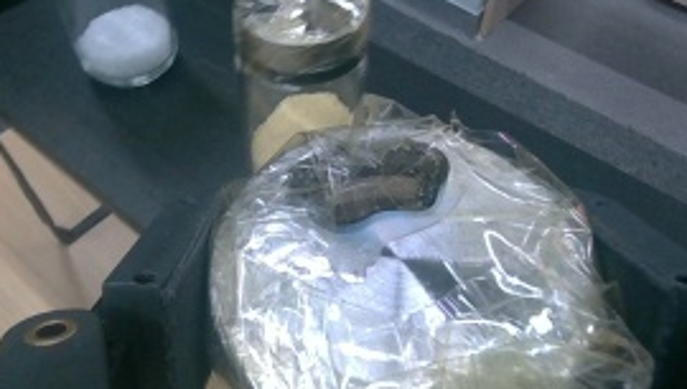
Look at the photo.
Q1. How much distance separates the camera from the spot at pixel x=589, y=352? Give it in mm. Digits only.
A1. 78

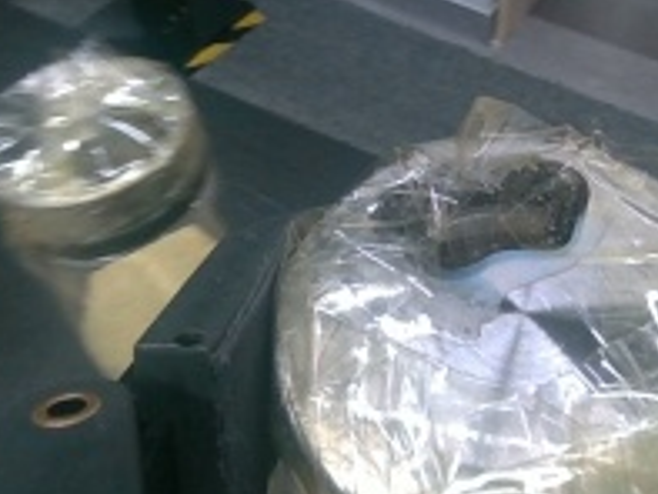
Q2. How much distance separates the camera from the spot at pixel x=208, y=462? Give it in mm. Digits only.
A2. 78

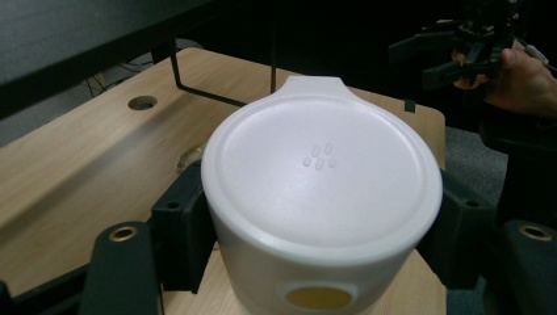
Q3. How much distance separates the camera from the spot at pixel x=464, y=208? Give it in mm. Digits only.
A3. 73

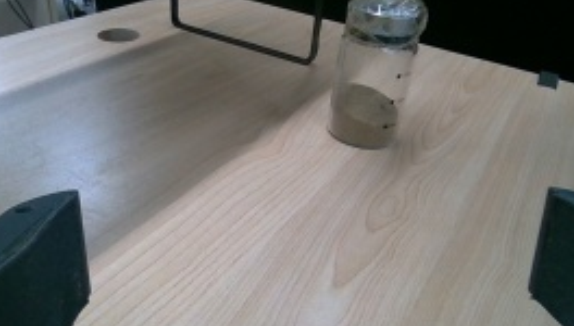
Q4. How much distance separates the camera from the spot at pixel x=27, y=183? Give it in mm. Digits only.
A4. 393

